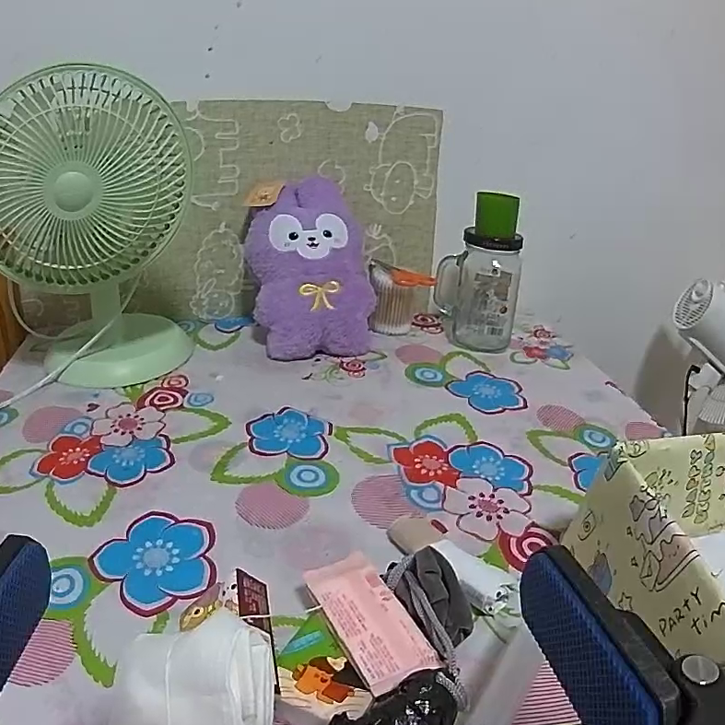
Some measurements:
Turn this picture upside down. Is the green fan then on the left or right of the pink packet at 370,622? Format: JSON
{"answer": "right"}

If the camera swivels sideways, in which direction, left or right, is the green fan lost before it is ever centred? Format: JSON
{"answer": "right"}

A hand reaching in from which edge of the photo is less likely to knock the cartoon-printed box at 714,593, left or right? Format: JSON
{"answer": "left"}

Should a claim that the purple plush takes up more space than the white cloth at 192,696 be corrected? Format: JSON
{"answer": "no"}

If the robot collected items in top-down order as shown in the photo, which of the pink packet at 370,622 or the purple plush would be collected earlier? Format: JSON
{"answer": "the purple plush"}

